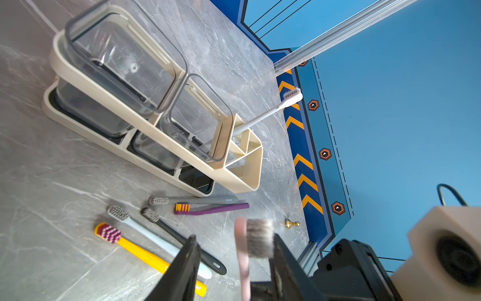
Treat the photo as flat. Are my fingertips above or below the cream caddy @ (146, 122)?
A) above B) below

B

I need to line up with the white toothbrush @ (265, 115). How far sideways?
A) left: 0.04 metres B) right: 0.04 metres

B

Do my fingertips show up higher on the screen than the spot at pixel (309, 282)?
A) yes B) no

A

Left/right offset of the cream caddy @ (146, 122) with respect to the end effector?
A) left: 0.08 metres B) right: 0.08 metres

A

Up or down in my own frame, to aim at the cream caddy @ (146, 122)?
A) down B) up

B

